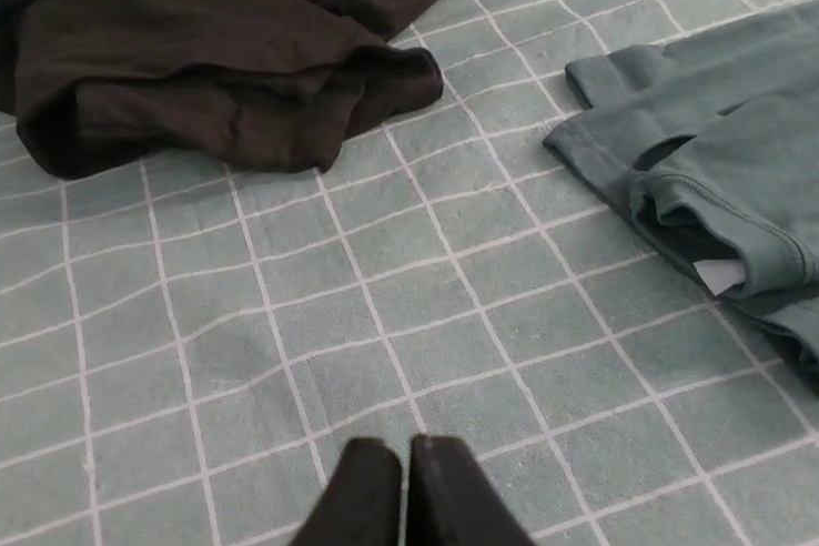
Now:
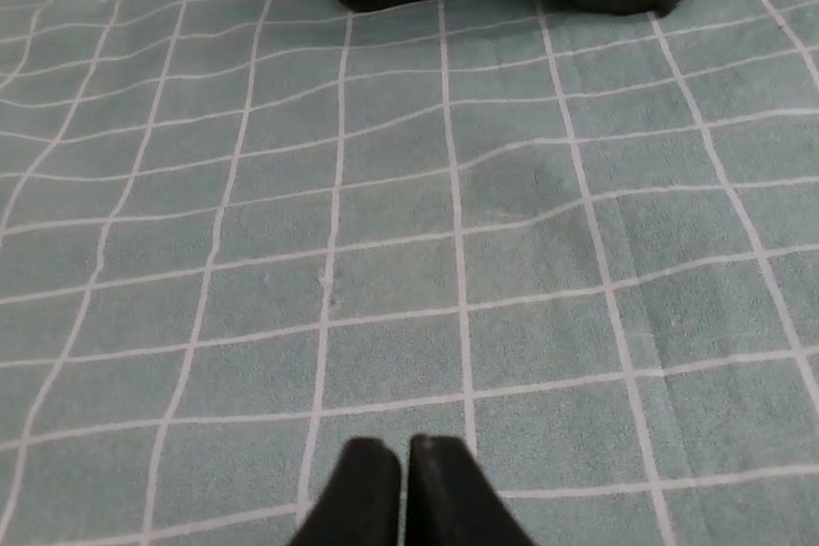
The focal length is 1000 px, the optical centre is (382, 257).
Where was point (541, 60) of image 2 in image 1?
[235, 223]
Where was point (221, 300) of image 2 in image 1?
[0, 500]
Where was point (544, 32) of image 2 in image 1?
[234, 194]
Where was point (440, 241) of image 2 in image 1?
[177, 414]
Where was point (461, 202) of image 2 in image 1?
[189, 374]
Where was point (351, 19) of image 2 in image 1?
[63, 188]
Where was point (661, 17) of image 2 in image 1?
[323, 172]
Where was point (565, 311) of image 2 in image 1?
[281, 463]
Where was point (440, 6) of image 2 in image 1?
[142, 169]
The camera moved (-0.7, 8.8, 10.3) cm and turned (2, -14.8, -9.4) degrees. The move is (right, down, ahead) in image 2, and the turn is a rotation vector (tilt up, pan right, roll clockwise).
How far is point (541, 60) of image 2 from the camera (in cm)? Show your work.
Match in image 1: (235, 223)
Lens distortion: small
Corrected for the turn = (235, 223) rotated by (-2, 14.8, 9.4) degrees = (498, 256)
Shift in y = 256 − 60 = 196 px
Pixels from centre = 256 − 257 = -1 px
Depth = (focal length × move down − pixels from centre × move ahead) ÷ shift = (1000 × 8.8 − (-1) × 10.3) ÷ 196 = (8800 − (-10.3)) ÷ 196 = 8810.3 ÷ 196 = 45.0 cm
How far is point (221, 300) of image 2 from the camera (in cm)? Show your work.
Match in image 1: (0, 500)
Lens distortion: small
Corrected for the turn = (0, 500) rotated by (-2, 14.8, 9.4) degrees = (238, 478)
Shift in y = 478 − 300 = 178 px
Pixels from centre = 478 − 257 = 221 px
Depth = (focal length × move down − pixels from centre × move ahead) ÷ shift = (1000 × 8.8 − 221 × 10.3) ÷ 178 = (8800 − 2276.3) ÷ 178 = 6523.7 ÷ 178 = 36.6 cm
